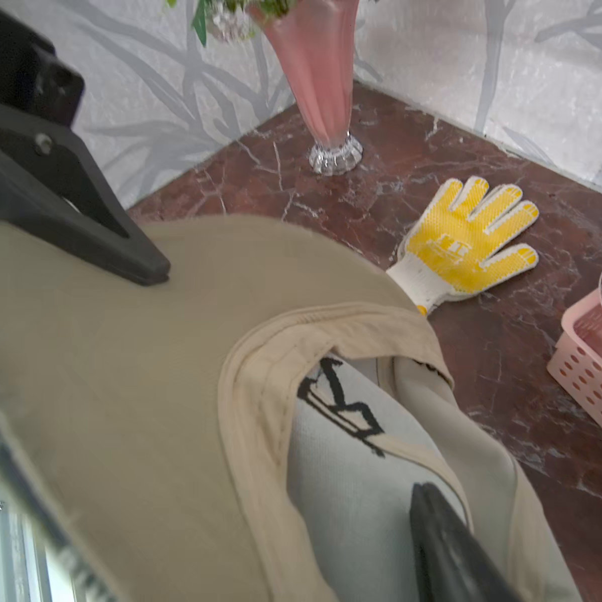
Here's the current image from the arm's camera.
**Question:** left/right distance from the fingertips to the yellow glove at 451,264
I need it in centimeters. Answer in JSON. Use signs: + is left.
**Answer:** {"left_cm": -14.0}

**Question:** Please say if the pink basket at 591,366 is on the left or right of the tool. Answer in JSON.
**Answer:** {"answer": "right"}

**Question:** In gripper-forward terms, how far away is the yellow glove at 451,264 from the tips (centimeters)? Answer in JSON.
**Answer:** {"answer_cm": 33.1}

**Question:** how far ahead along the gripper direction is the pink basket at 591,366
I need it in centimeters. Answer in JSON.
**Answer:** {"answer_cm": 16.7}

